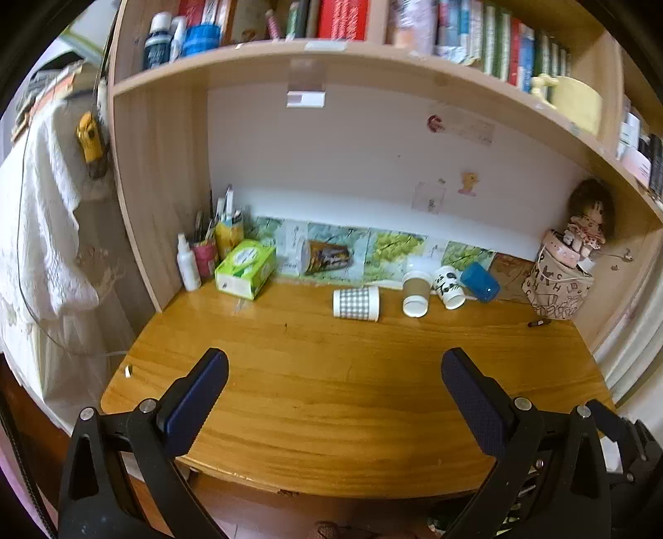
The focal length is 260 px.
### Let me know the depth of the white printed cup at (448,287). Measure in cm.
53.3

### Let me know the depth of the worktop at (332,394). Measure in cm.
36.7

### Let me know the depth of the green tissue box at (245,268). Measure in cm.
49.8

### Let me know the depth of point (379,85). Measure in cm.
41.3

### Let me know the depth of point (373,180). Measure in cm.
54.6

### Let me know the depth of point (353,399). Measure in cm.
36.2

